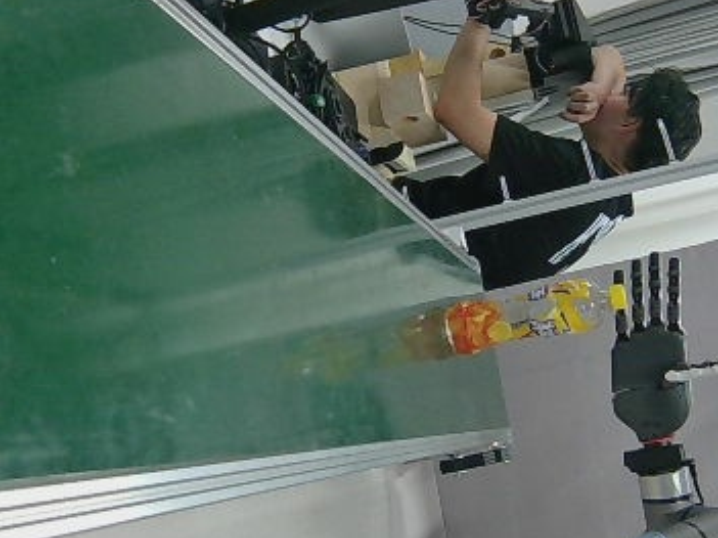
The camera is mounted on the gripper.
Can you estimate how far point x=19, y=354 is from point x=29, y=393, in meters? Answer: About 0.014 meters.
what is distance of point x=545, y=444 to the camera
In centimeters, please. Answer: About 170.2 centimeters.
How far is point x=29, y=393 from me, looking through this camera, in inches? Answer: About 13.3 inches.
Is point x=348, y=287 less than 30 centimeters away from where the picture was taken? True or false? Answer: False.
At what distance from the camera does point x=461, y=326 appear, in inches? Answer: About 47.4 inches.
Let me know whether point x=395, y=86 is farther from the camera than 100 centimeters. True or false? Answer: True.
